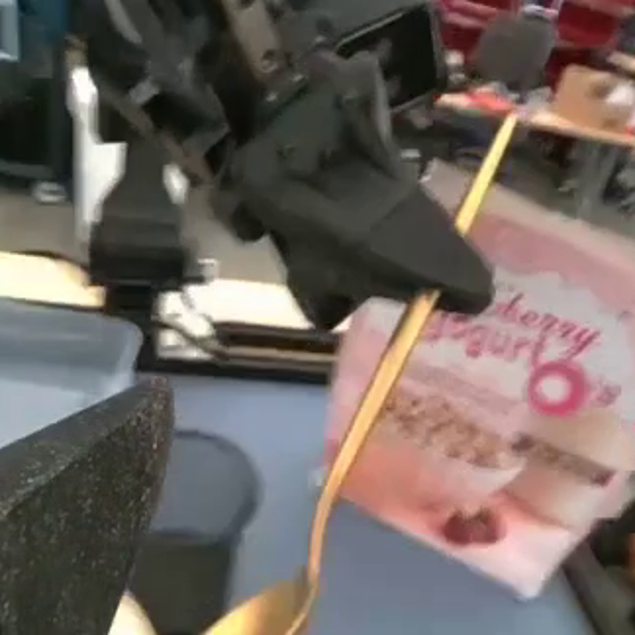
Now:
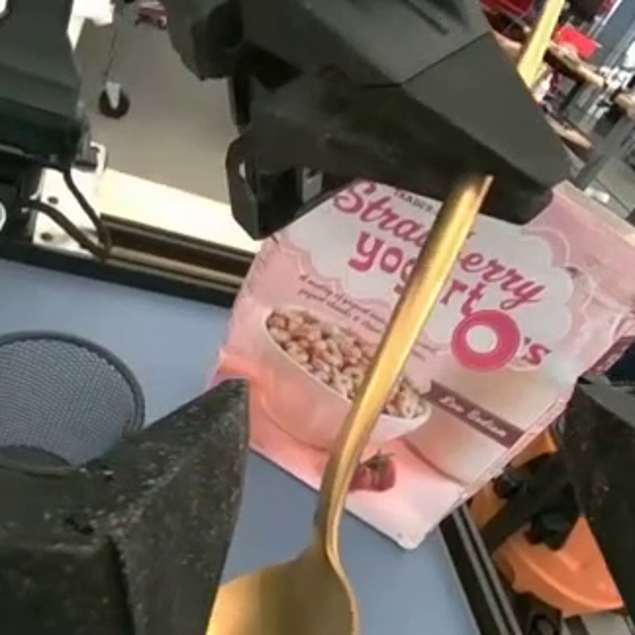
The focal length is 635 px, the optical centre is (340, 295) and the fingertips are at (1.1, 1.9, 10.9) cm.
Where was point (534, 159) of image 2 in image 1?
[461, 277]
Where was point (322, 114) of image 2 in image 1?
[325, 263]
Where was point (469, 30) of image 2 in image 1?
[404, 187]
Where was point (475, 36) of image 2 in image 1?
[406, 193]
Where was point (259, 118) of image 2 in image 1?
[293, 266]
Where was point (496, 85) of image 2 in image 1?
[425, 227]
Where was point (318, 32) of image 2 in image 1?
[297, 222]
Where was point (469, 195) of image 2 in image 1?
[423, 302]
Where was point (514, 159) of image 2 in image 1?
[444, 280]
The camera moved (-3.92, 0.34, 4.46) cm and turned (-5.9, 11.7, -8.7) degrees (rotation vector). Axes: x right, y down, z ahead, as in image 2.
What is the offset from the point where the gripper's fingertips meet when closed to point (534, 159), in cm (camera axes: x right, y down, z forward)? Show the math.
Same point in image 1: (461, 277)
Lens distortion: small
Without the rotation = (461, 277) rotated by (5.9, -11.7, 8.7) degrees = (337, 221)
Disparity in x = 337 - 534 = -197 px
Pixels from centre = 337 - 340 = -3 px
Depth = (focal length · move right - pixels from centre · move ahead) / disparity = (635 · (-3.92) - (-3) · 4.46) / (-197) = (-2489.2 - (-13.38)) / (-197) = -2475.82 / (-197) = 12.6 cm
Right of the camera = (x - centre x) · depth / focal length = (534 - 340) · 12.6 / 635 = 3.8 cm
Down from the camera = (y - centre y) · depth / focal length = (159 - 295) · 12.6 / 635 = -2.7 cm
From the fingertips = (right, down, depth) - fingertips = (3.8, -2.7, 12.6) - (1.1, 1.9, 10.9) = (2.7, -4.6, 1.7) cm
Is that point where the fingertips would close? no
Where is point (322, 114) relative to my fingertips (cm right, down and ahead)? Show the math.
Same point in image 1: (325, 263)
Lens distortion: small
Without the rotation = (325, 263) rotated by (5.9, -11.7, 8.7) degrees = (203, 183)
Disparity in x = 203 - 322 = -119 px
Pixels from centre = 203 - 340 = -137 px
Depth = (focal length · move right - pixels from centre · move ahead) / disparity = (635 · (-3.92) - (-137) · 4.46) / (-119) = (-2489.2 - (-611.02)) / (-119) = -1878.18 / (-119) = 15.8 cm
Right of the camera = (x - centre x) · depth / focal length = (322 - 340) · 15.8 / 635 = -0.4 cm
Down from the camera = (y - centre y) · depth / focal length = (114 - 295) · 15.8 / 635 = -4.5 cm
From the fingertips = (right, down, depth) - fingertips = (-0.4, -4.5, 15.8) - (1.1, 1.9, 10.9) = (-1.5, -6.4, 4.9) cm
Is that point where the fingertips would close? no
